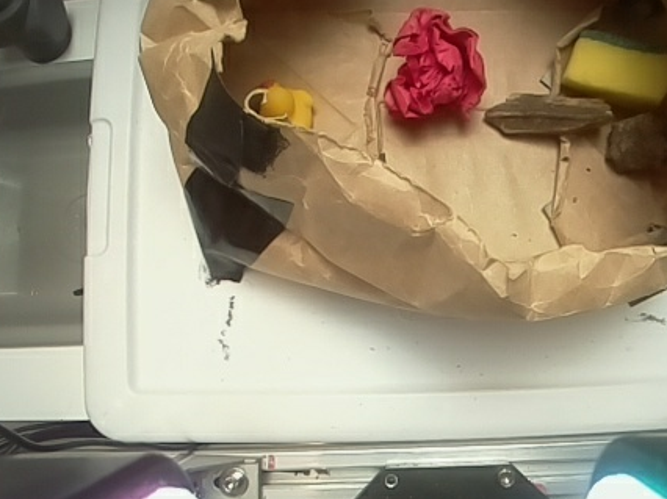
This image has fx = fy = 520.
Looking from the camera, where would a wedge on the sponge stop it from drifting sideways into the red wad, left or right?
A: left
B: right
A
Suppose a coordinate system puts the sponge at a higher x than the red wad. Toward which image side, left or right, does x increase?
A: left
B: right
B
